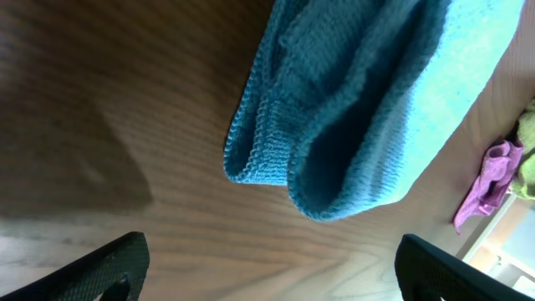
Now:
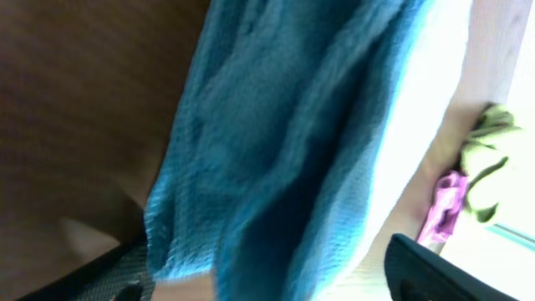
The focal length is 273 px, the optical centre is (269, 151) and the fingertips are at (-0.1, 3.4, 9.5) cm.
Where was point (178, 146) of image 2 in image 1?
[256, 80]
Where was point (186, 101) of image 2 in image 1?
[264, 41]
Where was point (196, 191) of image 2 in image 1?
[271, 112]
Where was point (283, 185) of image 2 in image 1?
[346, 106]
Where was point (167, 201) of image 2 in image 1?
[243, 128]
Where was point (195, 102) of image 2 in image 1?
[274, 41]
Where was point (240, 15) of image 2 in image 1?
out of view
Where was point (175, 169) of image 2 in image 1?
[252, 100]
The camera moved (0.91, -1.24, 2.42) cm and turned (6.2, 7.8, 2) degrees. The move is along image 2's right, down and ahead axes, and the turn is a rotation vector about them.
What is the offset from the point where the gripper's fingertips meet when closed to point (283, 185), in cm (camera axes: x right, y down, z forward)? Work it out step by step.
In image 1: (346, 106)
Lens distortion: small
Without the rotation = (346, 106) rotated by (-6.2, -7.8, -2) degrees = (305, 135)
Disparity in y = 135 - 185 = -50 px
Pixels from centre = 135 - 151 = -16 px
Depth = (focal length · move down - pixels from centre · move ahead) / disparity = (273 · (-1.24) - (-16) · 2.42) / (-50) = (-338.52 - (-38.72)) / (-50) = -299.8 / (-50) = 6.0 cm
Right of the camera = (x - centre x) · depth / focal length = (283 - 269) · 6.0 / 273 = 0.3 cm
Down from the camera = (y - centre y) · depth / focal length = (185 - 151) · 6.0 / 273 = 0.7 cm
From the fingertips = (right, down, depth) - fingertips = (0.3, 0.7, 6.0) - (-0.1, 3.4, 9.5) = (0.4, -2.7, -3.5) cm
Would the fingertips close on that exact spot? no
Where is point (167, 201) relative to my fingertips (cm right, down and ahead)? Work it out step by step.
In image 1: (243, 128)
Lens distortion: small
Without the rotation = (243, 128) rotated by (-6.2, -7.8, -2) degrees = (205, 159)
Disparity in y = 159 - 201 = -42 px
Pixels from centre = 159 - 151 = 8 px
Depth = (focal length · move down - pixels from centre · move ahead) / disparity = (273 · (-1.24) - 8 · 2.42) / (-42) = (-338.52 - 19.36) / (-42) = -357.88 / (-42) = 8.5 cm
Right of the camera = (x - centre x) · depth / focal length = (167 - 269) · 8.5 / 273 = -3.2 cm
Down from the camera = (y - centre y) · depth / focal length = (201 - 151) · 8.5 / 273 = 1.6 cm
From the fingertips = (right, down, depth) - fingertips = (-3.2, 1.6, 8.5) - (-0.1, 3.4, 9.5) = (-3.1, -1.8, -1.0) cm
Would the fingertips close on that exact spot? no
